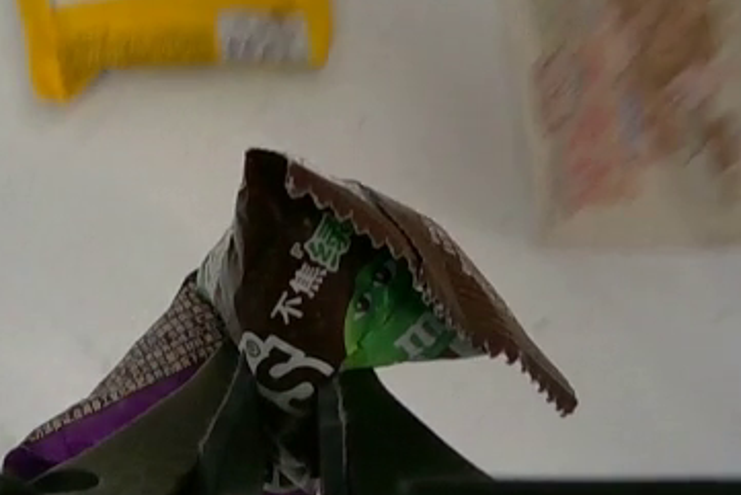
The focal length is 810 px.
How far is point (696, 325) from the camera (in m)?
0.39
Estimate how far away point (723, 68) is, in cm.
22.0
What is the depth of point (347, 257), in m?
0.12
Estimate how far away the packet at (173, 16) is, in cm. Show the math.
Real size ~ 13.3 cm
Edge pixels: (24, 30), (331, 3)
Size in pixels = sqrt((331 - 24)**2 + (30 - 3)**2) = 308 px
Depth = focal length * real size / size in pixels = 810 * 13.3 / 308 = 35.0 cm
